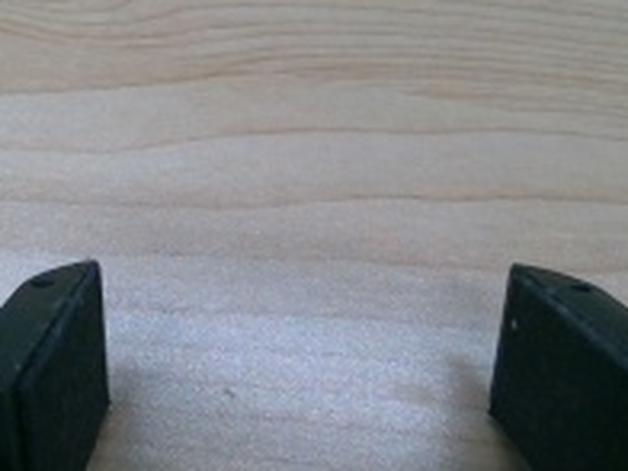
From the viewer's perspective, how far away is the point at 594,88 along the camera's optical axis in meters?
0.15

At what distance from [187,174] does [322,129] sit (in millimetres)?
28

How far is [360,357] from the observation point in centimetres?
11.1

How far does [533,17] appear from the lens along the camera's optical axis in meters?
0.16

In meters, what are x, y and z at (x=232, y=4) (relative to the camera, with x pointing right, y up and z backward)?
(-0.018, 0.050, -0.154)

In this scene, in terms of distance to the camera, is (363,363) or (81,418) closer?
(81,418)

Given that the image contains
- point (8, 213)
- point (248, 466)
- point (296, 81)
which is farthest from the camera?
point (296, 81)

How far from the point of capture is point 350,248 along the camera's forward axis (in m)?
0.12

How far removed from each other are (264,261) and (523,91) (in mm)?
66

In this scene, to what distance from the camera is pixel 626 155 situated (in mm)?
140

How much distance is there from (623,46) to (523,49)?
21 millimetres

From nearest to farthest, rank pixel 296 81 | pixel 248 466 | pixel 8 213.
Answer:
pixel 248 466 < pixel 8 213 < pixel 296 81

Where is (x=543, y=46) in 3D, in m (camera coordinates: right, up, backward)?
(0.047, 0.039, -0.155)

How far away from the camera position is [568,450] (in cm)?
7.9

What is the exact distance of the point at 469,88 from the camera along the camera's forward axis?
0.480ft

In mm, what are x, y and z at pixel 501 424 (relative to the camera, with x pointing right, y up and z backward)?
(28, -28, -105)

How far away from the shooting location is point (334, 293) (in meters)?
0.12

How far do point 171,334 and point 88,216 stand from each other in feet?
0.09

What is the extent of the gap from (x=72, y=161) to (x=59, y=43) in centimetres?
3.2

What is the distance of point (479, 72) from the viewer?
0.489 feet

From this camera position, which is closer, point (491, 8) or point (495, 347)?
point (495, 347)

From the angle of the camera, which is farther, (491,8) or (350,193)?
(491,8)
